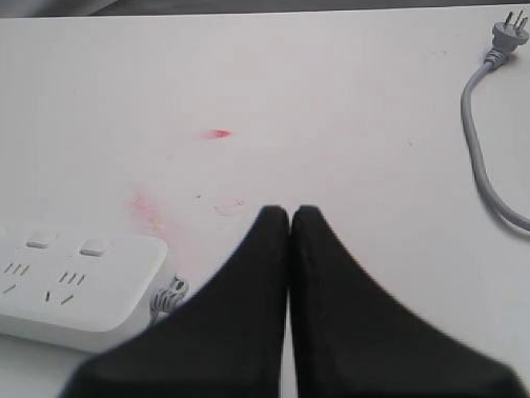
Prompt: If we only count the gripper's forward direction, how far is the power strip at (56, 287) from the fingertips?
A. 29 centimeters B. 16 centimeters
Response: B. 16 centimeters

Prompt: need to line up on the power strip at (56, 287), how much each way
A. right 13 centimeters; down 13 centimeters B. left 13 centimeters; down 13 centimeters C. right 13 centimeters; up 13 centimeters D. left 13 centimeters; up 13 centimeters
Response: B. left 13 centimeters; down 13 centimeters

